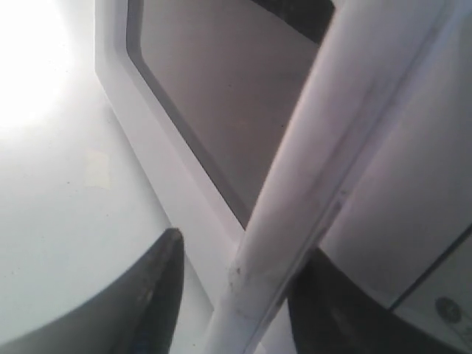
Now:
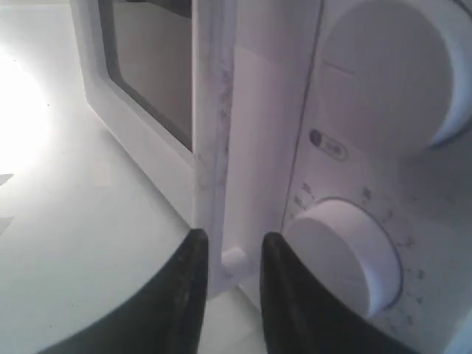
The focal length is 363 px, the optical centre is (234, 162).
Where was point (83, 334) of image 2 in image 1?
on the gripper
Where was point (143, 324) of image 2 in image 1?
on the gripper
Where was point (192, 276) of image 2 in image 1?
on the gripper
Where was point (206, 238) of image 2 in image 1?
on the gripper
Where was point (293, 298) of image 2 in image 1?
on the gripper
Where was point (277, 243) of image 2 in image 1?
on the gripper
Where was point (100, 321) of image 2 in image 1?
on the gripper
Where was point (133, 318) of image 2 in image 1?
on the gripper
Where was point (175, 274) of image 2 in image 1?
on the gripper
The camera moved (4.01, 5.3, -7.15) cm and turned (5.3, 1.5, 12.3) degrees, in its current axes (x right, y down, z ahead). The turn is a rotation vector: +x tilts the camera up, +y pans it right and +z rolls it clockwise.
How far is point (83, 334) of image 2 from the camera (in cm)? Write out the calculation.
Match in image 1: it moves with the camera, so can't triangulate
Depth ≈ 6.2 cm
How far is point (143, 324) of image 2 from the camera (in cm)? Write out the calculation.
Match in image 1: it moves with the camera, so can't triangulate
Depth ≈ 6.6 cm
